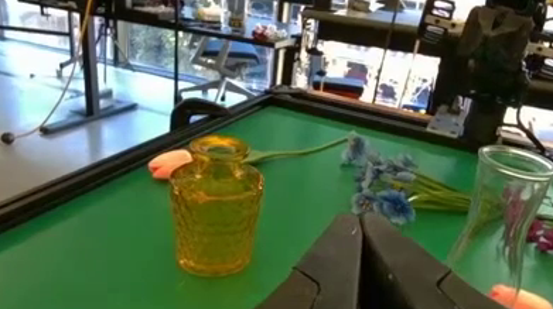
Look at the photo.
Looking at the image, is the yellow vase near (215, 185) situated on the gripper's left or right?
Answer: Left.
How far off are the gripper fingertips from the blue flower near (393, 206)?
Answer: 35.8 centimeters.
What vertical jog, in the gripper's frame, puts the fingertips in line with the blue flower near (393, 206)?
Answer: 14.8 centimeters down.
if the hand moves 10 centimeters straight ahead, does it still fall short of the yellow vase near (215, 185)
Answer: Yep.
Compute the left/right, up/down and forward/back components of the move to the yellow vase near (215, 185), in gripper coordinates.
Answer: 8.6 centimeters left, then 8.2 centimeters down, then 22.0 centimeters forward.
